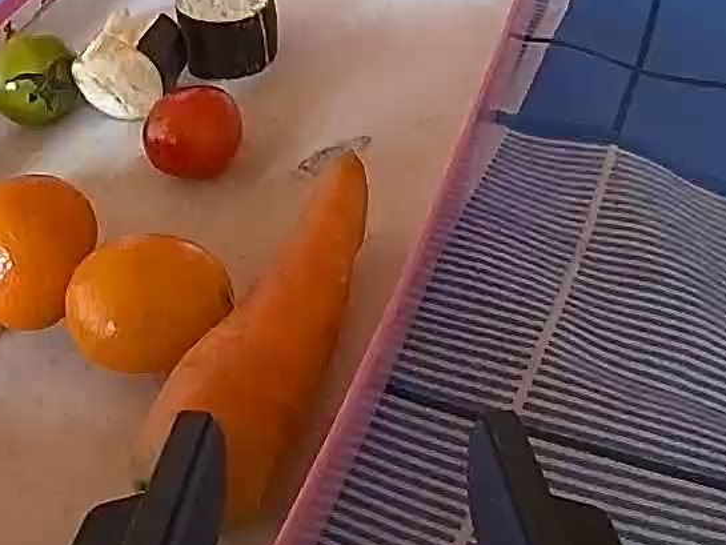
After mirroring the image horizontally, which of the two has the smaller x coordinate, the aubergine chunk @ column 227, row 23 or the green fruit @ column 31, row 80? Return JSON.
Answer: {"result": "the aubergine chunk"}
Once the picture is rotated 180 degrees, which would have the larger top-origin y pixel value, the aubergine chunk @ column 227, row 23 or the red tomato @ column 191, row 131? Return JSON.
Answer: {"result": "the aubergine chunk"}
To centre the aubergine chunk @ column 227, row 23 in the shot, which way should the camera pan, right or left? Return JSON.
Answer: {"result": "left"}
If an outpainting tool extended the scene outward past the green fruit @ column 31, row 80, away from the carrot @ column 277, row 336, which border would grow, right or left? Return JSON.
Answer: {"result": "left"}
